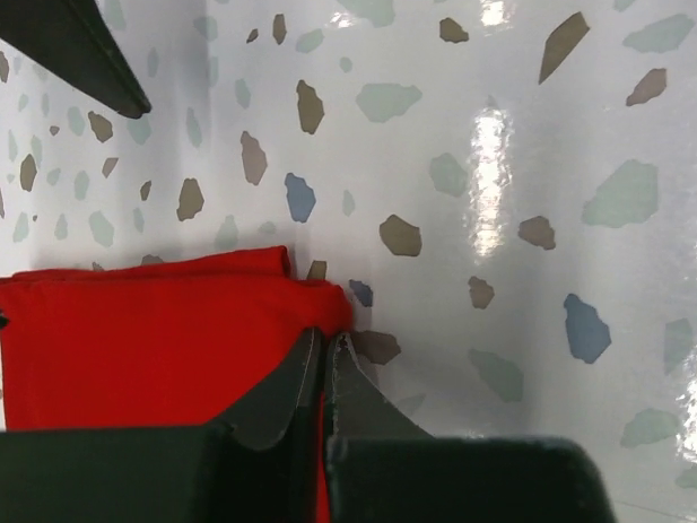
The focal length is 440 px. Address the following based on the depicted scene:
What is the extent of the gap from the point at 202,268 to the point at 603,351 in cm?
14.4

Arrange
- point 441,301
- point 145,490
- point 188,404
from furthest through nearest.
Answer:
point 188,404 > point 441,301 > point 145,490

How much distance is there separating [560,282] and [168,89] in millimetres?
171

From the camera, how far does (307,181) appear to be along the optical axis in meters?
0.161

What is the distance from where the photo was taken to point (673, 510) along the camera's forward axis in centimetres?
11.6

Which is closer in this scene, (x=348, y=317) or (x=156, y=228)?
(x=348, y=317)

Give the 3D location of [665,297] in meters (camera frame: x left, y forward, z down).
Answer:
(-0.082, 0.113, 0.009)

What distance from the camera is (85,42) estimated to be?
122mm

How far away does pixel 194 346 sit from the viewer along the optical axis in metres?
0.179

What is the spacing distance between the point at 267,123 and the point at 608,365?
139 mm

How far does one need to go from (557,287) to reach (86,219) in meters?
0.221

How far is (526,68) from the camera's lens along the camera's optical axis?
0.404 ft

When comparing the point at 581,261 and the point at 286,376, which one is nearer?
the point at 286,376

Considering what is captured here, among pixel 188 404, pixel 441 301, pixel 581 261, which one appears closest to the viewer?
pixel 581 261

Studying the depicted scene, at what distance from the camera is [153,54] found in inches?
7.53

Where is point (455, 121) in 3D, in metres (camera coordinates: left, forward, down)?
(-0.033, 0.134, -0.042)

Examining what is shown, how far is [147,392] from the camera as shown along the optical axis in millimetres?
194

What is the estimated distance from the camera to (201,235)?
0.188 m

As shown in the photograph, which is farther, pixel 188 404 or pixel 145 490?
pixel 188 404

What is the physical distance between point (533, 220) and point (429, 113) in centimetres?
4.6

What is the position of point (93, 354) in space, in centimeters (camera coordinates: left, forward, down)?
(12.2, 20.8, 4.4)

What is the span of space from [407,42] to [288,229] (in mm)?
76

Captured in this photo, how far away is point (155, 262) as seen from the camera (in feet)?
0.668
